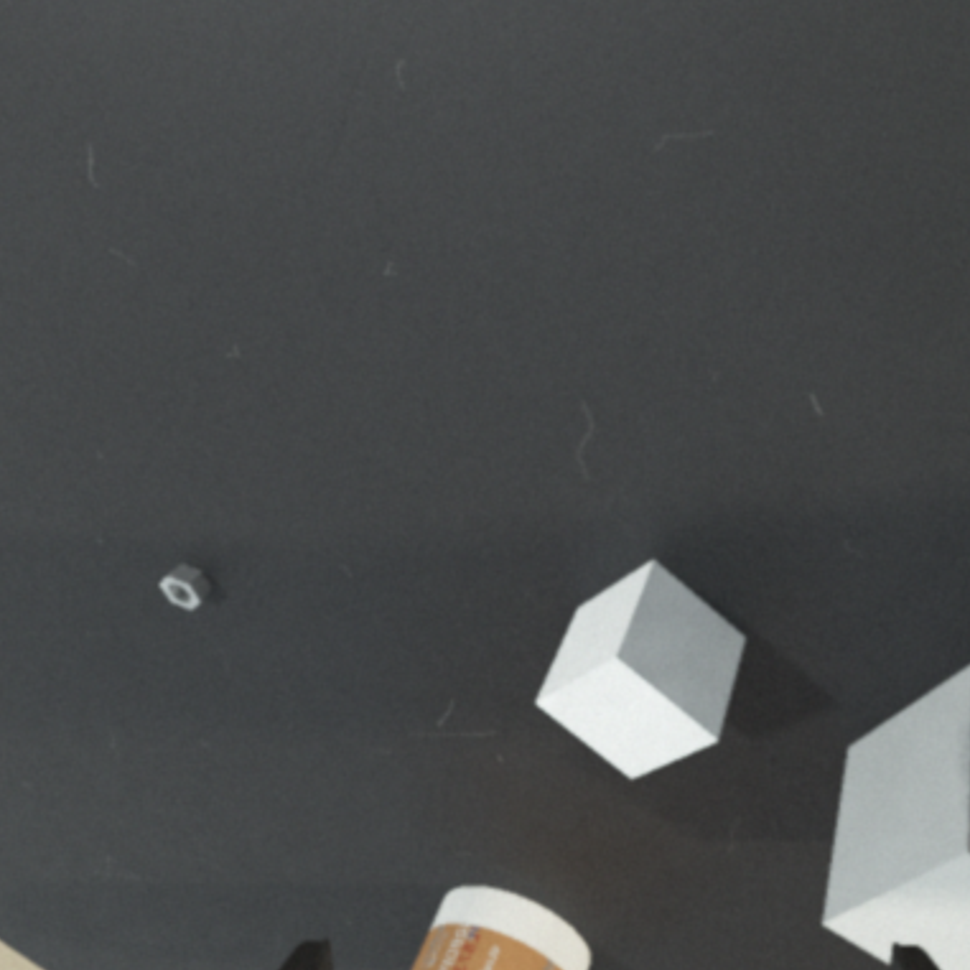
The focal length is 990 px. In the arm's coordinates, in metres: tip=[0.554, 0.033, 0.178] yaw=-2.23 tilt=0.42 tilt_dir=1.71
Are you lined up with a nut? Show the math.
Nut: pixel (187, 586)
Spot straight below the gripper: (770, 432)
Error right in the picture ≈ -0.176 m
Error up in the picture ≈ -0.100 m
Picture right, in the arm's axes = (cos(yaw), sin(yaw)) = (cos(-2.23), sin(-2.23)) = (-0.612, -0.790)
Picture up, in the arm's axes = (-sin(yaw), cos(yaw)) = (0.790, -0.612)
Move = error right × picture right + error up × picture up = -0.176 × (-0.612, -0.790) + (-0.100) × (0.790, -0.612) = (0.029, 0.200) m
Goal = tip + move = (0.554, 0.033) + (0.029, 0.200) = (0.583, 0.233) m
Distance to move = √(0.029² + 0.200²) = 0.202 m
Lined up (within 0.02 m)? 0.202 ≥ 0.02, so no
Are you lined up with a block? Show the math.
Block: pixel (645, 673)
Spot straight below the gripper: (770, 432)
Error right in the picture ≈ -0.018 m
Error up in the picture ≈ -0.052 m
Picture right, in the arm's axes = (cos(yaw), sin(yaw)) = (cos(-2.23), sin(-2.23)) = (-0.612, -0.790)
Picture up, in the arm's axes = (-sin(yaw), cos(yaw)) = (0.790, -0.612)
Move = error right × picture right + error up × picture up = -0.018 × (-0.612, -0.790) + (-0.052) × (0.790, -0.612) = (-0.030, 0.046) m
Goal = tip + move = (0.554, 0.033) + (-0.030, 0.046) = (0.524, 0.079) m
Distance to move = √((-0.030)² + 0.046²) = 0.055 m
Lined up (within 0.02 m)? 0.055 ≥ 0.02, so no
